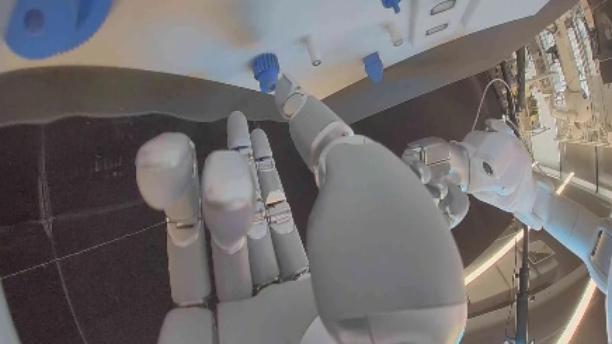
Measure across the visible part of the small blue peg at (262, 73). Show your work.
Real size ≈ 2.0 cm
Edges: (254, 76), (279, 70)
Apparent size = sqrt((279 - 254)^2 + (76 - 70)^2) = 26 px
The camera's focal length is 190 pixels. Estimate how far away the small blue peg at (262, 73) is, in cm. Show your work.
Depth = focal length * real size / apparent size = 190 * 2.0 / 26 = 14.6 cm
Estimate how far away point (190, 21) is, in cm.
8.1
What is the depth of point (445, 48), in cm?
22.4
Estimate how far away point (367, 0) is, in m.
0.114
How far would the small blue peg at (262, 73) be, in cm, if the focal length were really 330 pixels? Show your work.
Depth = focal length * real size / apparent size = 330 * 2.0 / 26 = 25.4 cm
